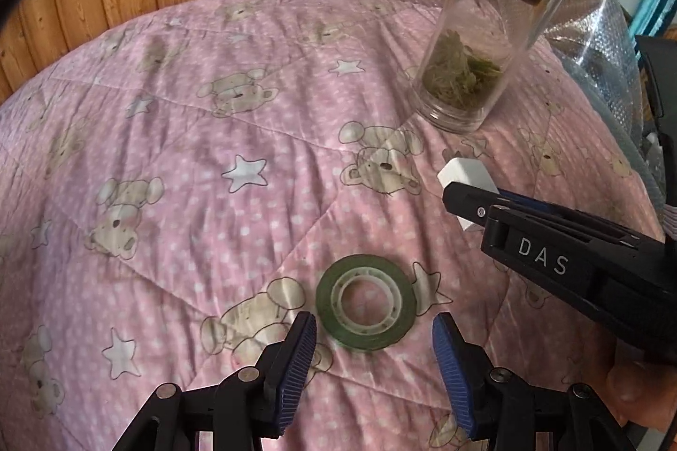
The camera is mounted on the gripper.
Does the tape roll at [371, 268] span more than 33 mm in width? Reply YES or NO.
YES
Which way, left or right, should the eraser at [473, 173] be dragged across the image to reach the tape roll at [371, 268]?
Left
